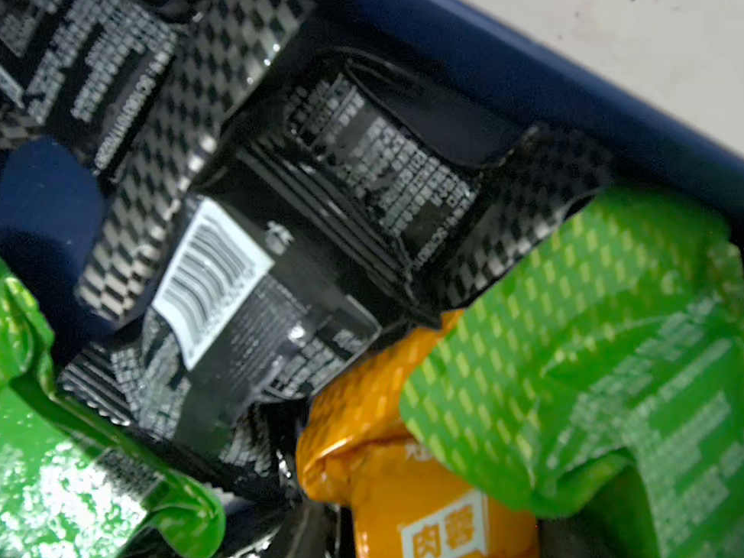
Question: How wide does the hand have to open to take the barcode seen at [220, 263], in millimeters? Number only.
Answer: 15

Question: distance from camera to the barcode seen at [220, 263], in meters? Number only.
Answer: 0.087

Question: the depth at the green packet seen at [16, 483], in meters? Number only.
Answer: 0.112

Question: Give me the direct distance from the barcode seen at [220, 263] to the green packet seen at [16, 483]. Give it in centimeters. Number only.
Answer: 7.5

